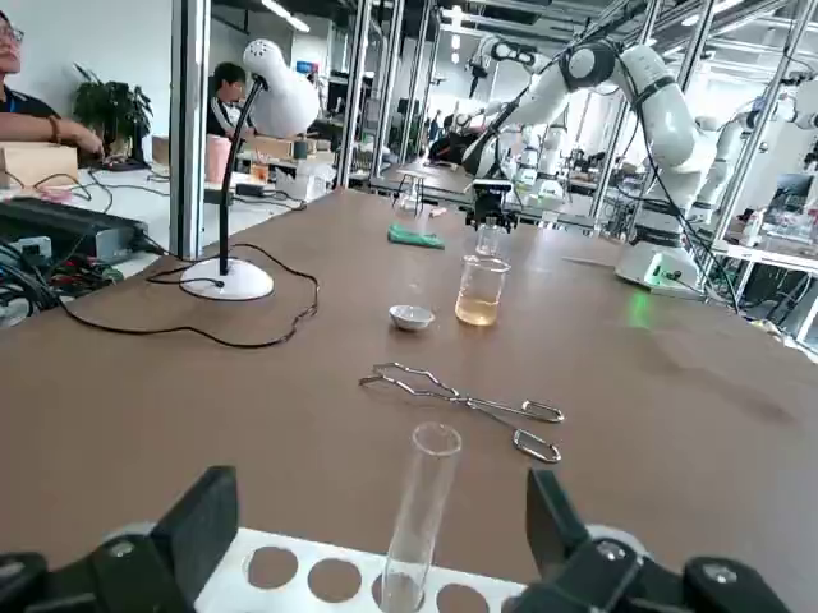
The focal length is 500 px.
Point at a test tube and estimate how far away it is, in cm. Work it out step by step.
Location: (436, 441)
Endpoints: (398, 514), (440, 524)
Size in pixels = sqrt((440 - 398)^2 + (524 - 514)^2) = 43 px
True size ≈ 1.7 cm
Depth = focal length * true size / size in pixels = 500 * 1.7 / 43 = 19.8 cm
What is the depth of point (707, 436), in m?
0.589
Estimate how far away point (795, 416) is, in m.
0.683
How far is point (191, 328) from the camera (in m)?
0.609
